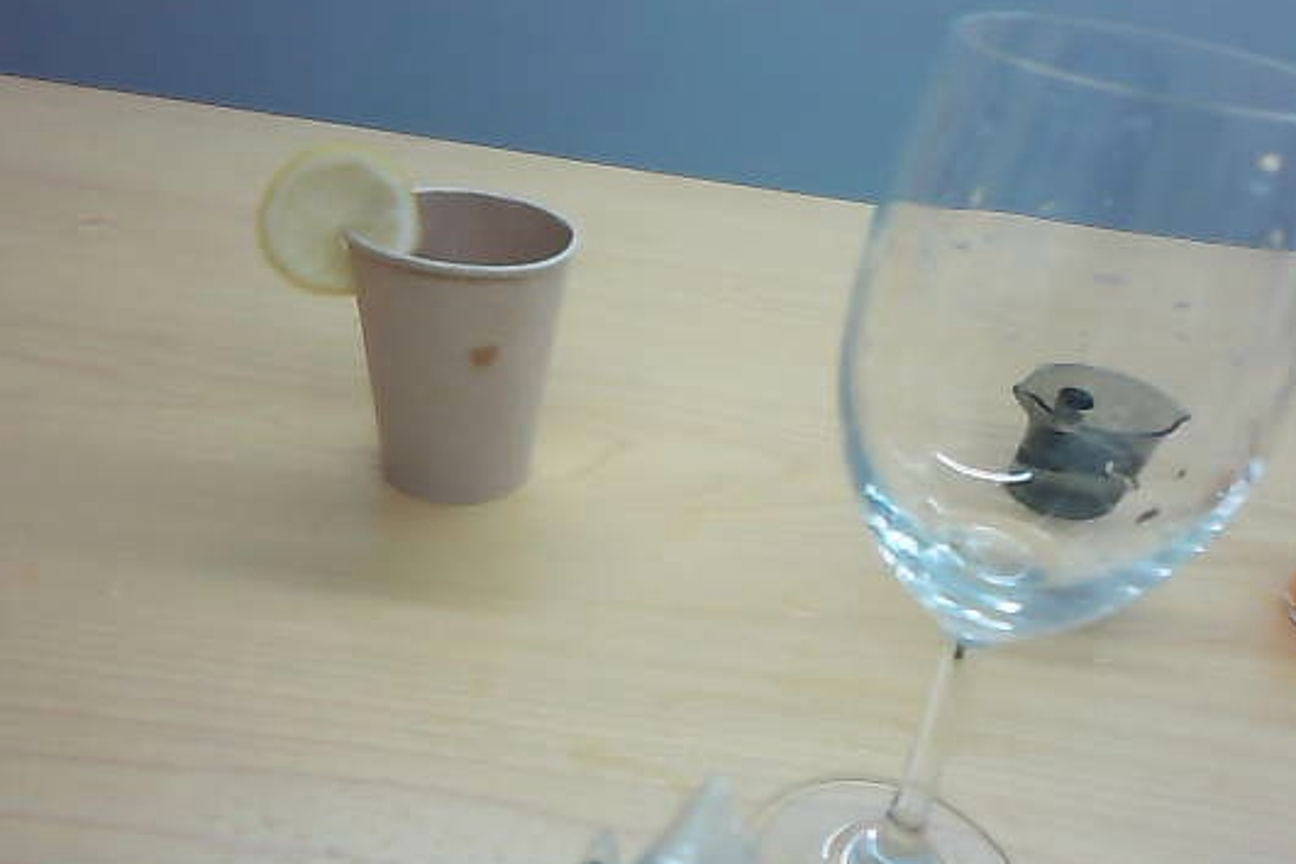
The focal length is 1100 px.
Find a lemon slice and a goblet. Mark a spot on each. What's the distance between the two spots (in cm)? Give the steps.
Lemon slice: at (325, 216), depth: about 33.9 cm
Goblet: at (1094, 367), depth: about 16.8 cm
Difference across the image: about 18.8 cm
Depth difference = 33.9 - 16.8 = 17.1 cm
Distance = sqrt(difference across the image^2 + depth difference^2) = sqrt(18.8^2 + 17.1^2) = 25.4 cm
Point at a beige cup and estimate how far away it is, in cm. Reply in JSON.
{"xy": [464, 345], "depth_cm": 35.2}
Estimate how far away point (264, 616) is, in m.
0.328
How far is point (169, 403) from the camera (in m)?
0.419
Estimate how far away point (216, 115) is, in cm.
72.7
